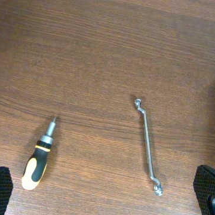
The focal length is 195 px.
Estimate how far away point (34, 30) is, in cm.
37.6
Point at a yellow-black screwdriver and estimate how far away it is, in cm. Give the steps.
Pixel: (39, 162)
Opposite edges: (27, 189), (55, 119)
Apparent span = √((55 − 27)² + (189 − 119)²) = 75 px
Real span ≈ 11.7 cm
Distance from the camera = focal length × real span / apparent span = 195 × 11.7 / 75 = 30.4 cm
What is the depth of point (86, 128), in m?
0.341
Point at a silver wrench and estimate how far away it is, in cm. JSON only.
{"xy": [147, 146], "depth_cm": 33.0}
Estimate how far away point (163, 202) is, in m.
0.321
